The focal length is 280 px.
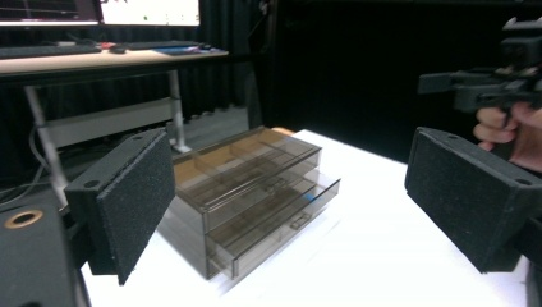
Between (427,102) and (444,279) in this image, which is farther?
(427,102)

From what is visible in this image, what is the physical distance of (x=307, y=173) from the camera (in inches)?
17.65

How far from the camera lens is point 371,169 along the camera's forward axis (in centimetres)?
60.6

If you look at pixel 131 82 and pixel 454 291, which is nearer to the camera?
pixel 454 291

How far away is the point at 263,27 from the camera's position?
5.043ft

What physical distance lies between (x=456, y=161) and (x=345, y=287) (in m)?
0.308

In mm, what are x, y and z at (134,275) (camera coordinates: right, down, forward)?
(-167, 149, 338)

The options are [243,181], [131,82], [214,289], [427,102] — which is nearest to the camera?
[214,289]

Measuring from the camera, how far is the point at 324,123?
4.361ft

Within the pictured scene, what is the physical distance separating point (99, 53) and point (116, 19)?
23.2 cm

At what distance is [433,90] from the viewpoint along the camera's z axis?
38.8cm

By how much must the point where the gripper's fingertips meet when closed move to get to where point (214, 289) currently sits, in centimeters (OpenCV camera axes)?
(-7.7, 15.8, 21.4)

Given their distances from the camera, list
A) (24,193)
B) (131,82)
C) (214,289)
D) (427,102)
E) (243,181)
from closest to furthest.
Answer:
(214,289), (243,181), (427,102), (24,193), (131,82)

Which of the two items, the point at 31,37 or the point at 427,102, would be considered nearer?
the point at 427,102

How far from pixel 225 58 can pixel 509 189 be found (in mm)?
1420

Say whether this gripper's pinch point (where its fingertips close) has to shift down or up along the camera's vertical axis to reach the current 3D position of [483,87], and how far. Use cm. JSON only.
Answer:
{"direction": "up", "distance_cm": 7.2}

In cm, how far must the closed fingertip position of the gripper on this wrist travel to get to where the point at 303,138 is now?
62.7

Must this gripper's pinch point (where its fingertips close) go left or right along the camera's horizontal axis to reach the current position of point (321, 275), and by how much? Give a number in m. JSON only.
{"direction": "right", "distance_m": 0.054}

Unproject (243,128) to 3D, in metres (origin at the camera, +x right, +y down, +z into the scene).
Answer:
(-0.233, -0.213, 2.338)

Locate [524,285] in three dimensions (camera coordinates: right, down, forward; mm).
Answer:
(320, 167, 349)

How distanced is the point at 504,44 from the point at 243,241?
0.410m

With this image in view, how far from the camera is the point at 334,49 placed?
1.188 m

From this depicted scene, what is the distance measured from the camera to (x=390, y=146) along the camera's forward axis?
105.5cm

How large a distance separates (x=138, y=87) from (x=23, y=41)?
2.587ft

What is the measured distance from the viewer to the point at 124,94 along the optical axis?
6.619 ft

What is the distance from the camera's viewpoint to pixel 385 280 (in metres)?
0.348

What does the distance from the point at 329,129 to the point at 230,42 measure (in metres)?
1.609
